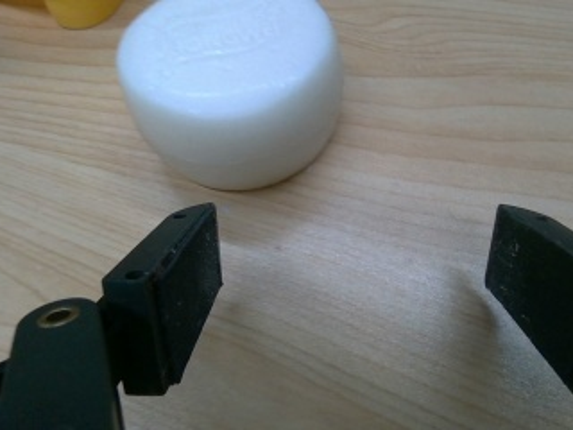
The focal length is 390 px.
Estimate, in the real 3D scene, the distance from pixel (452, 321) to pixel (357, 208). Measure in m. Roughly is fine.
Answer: 0.04 meters or so.
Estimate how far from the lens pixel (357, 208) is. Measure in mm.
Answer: I'd estimate 121 millimeters.
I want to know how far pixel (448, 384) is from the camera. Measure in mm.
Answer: Roughly 94 millimeters.
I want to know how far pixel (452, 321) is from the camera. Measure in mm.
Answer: It's 102 millimeters away.
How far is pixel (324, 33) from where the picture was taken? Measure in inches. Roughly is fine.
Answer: Pixel (324, 33) sits about 4 inches away.
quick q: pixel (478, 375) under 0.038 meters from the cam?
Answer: no
